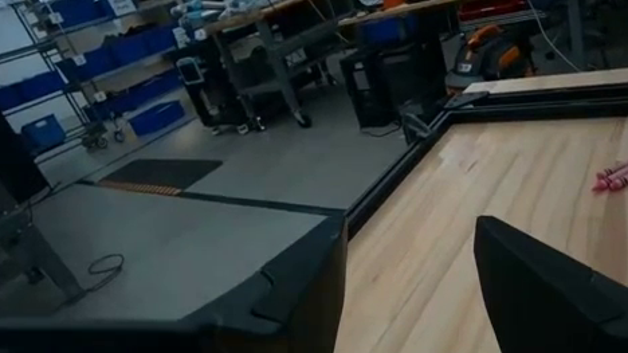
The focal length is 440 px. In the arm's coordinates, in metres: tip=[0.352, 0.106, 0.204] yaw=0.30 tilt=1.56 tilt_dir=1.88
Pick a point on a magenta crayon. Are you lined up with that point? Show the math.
Magenta crayon: at (624, 164)
Where the gripper would land if lowered vertically: below the image
Offset right in the image ≈ 0.216 m
Offset up in the image ≈ 0.336 m
Image right, in the arm's axes = (cos(yaw), sin(yaw)) = (cos(0.30), sin(0.30)) = (0.955, 0.296)
Image up, in the arm's axes = (-sin(yaw), cos(yaw)) = (-0.296, 0.955)
Move = offset right · image right + offset up · image up = 0.216 · (0.955, 0.296) + 0.336 · (-0.296, 0.955) = (0.107, 0.385) m
Goal = tip + move = (0.352, 0.106) + (0.107, 0.385) = (0.459, 0.491) m
Distance to move = √(0.107² + 0.385²) = 0.400 m
Lined up (within 0.02 m)? 0.400 ≥ 0.02, so no
